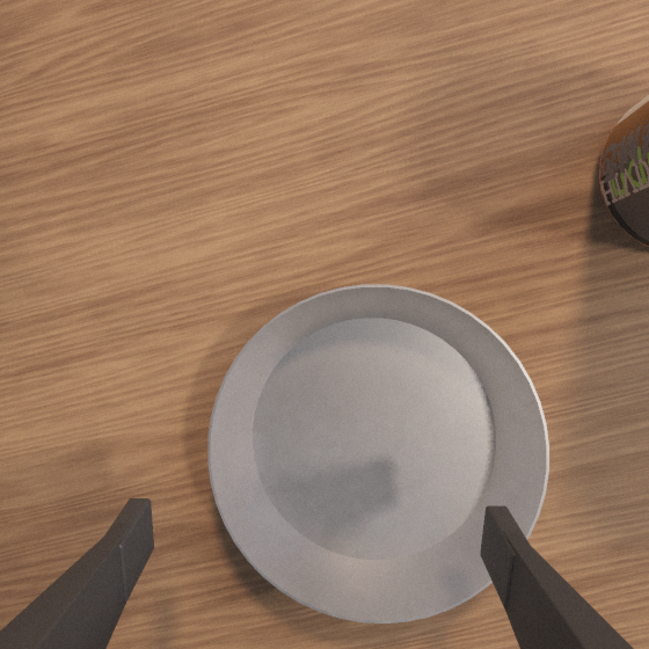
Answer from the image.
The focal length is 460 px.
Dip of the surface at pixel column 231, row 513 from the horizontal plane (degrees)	68 deg
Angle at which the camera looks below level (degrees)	86 deg
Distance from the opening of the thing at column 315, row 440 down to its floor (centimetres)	2.2 centimeters
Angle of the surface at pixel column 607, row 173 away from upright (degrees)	0 deg
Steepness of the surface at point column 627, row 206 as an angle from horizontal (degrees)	90 deg
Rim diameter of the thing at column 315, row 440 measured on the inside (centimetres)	12.6 centimeters
